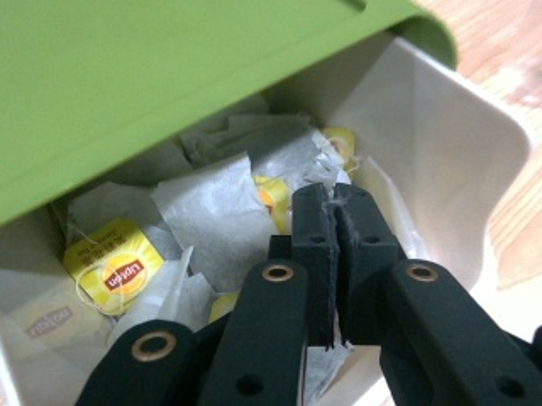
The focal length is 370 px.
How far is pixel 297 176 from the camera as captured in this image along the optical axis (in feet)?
0.516

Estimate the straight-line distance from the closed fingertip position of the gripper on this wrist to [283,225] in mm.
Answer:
33

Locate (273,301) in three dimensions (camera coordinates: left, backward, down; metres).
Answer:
(-0.001, -0.066, 0.018)

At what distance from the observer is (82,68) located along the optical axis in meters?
0.106

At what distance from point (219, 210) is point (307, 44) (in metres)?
0.064

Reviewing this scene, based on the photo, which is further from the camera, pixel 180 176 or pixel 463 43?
pixel 463 43

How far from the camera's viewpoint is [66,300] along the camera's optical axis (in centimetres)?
12.2

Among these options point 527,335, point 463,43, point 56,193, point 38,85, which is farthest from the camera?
point 463,43

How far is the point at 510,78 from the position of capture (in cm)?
27.4

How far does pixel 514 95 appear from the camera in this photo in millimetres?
264

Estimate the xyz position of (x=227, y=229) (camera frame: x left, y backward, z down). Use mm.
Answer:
(16, -136, 10)

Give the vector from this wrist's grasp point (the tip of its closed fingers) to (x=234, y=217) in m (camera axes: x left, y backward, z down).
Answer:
(0.030, -0.023, -0.002)

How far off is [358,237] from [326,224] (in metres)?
0.011

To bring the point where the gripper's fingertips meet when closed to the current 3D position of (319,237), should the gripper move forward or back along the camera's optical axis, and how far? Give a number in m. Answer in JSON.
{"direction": "back", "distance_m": 0.028}

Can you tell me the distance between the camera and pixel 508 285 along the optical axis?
19.2 cm

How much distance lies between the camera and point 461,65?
0.285 meters

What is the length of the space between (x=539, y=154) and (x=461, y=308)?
0.236m

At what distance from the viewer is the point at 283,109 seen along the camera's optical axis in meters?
0.191

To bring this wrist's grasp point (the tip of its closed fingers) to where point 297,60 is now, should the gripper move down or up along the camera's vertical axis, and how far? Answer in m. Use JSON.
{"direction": "up", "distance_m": 0.046}

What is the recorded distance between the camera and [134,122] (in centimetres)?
8.8

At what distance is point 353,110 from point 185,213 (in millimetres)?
82

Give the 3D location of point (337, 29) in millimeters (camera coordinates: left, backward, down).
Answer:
(-19, -105, -50)

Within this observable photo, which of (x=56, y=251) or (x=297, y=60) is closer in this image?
(x=297, y=60)

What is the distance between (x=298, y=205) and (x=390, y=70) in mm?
63

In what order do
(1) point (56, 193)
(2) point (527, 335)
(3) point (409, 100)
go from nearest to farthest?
(1) point (56, 193) → (3) point (409, 100) → (2) point (527, 335)

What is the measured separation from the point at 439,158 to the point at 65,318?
13.3cm

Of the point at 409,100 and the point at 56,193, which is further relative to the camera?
the point at 409,100
